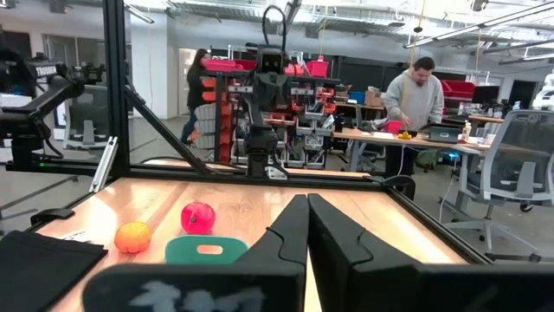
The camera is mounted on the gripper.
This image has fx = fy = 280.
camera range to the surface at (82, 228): 47 centimetres
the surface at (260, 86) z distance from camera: 53 centimetres
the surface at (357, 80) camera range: 432 centimetres
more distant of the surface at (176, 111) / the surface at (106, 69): the surface at (176, 111)
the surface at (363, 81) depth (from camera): 433 centimetres
